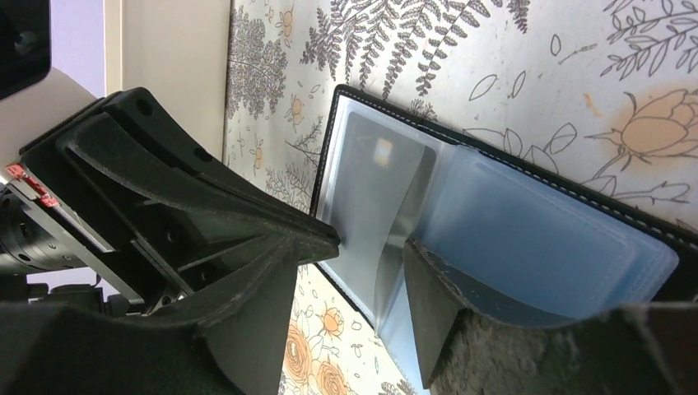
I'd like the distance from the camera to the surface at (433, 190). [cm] ~14.4 centimetres
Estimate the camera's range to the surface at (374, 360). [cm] ~18.1 centimetres
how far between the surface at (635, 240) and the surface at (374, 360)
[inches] ~5.1 inches
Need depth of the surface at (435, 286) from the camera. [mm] ~95 millimetres
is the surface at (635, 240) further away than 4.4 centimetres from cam Yep
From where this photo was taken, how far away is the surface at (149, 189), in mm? ~149 millimetres
